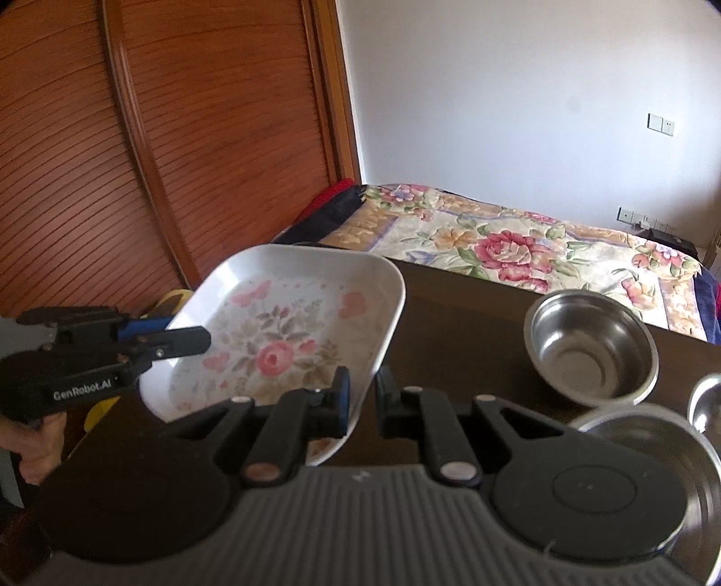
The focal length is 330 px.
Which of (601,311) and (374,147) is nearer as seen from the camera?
(601,311)

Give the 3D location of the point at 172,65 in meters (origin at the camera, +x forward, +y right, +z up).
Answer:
(0.560, -0.459, 0.564)

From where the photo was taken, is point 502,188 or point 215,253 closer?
point 215,253

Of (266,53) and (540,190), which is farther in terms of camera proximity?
(540,190)

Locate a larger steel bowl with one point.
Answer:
(682, 452)

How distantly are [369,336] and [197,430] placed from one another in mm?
97

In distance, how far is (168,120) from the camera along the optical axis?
0.617 meters

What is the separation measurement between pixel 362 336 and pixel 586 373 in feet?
0.665

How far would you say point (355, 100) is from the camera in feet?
6.404

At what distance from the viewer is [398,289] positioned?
6.26 inches

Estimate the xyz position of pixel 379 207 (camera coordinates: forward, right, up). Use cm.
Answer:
(119.3, 6.0, 33.1)

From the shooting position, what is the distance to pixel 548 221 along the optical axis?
3.544ft

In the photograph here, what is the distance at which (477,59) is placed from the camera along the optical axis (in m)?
1.394

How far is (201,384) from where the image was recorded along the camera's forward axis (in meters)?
0.153

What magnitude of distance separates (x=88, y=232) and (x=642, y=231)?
92.76 inches

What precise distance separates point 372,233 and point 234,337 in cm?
92.8

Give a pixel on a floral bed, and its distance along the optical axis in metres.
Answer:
[517,243], 0.985 metres

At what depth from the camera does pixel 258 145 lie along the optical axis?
2.902 feet

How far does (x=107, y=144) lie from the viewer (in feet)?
1.696
